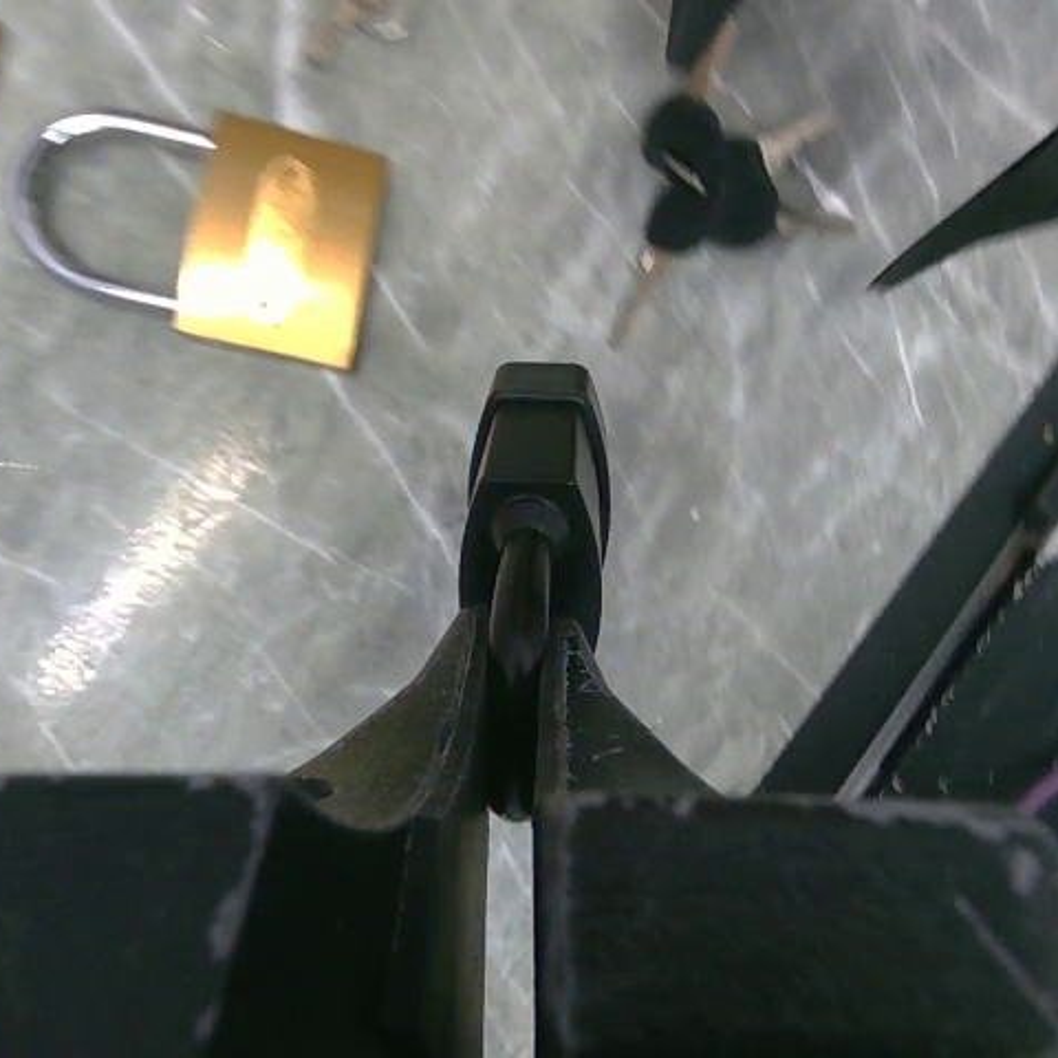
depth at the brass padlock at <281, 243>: 25 cm
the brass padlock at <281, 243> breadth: 5 cm
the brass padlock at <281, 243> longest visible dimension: 11 cm
